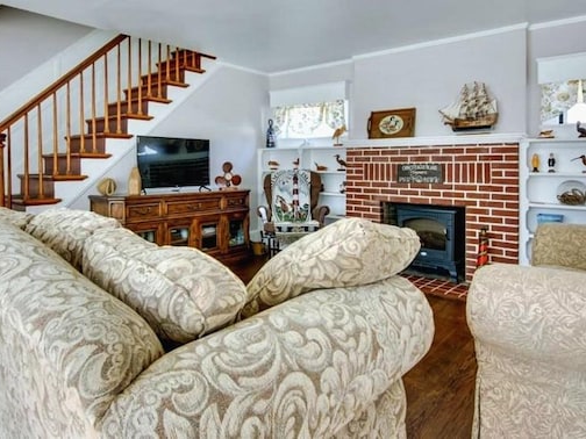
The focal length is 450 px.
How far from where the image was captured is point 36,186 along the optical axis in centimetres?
415

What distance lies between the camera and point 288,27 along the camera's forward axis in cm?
403

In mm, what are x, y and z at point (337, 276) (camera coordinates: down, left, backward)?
(139, -108, -1099)

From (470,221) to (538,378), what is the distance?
2988 millimetres

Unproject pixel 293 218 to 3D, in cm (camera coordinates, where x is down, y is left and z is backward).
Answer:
(-1, -1, -505)

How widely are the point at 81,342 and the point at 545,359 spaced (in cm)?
132

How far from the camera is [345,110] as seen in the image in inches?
212

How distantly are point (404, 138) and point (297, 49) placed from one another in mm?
1475

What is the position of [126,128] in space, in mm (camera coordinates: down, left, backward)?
(-921, 1684, -4557)

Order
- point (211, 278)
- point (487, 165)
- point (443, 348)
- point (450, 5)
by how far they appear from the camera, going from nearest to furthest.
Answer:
point (211, 278), point (443, 348), point (450, 5), point (487, 165)

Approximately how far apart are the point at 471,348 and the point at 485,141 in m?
2.16

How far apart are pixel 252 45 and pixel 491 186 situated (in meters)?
2.71

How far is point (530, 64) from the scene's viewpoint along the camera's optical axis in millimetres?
4016

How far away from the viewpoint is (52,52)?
452 cm

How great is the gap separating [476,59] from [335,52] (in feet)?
4.80

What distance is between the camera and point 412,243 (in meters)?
1.28

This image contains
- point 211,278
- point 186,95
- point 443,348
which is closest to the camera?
point 211,278

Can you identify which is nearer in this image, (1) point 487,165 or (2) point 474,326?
(2) point 474,326

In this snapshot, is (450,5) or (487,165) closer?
(450,5)

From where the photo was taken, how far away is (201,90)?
5.21 m

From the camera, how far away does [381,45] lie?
460 cm

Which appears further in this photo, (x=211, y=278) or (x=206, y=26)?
(x=206, y=26)

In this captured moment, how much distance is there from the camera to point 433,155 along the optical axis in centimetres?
444
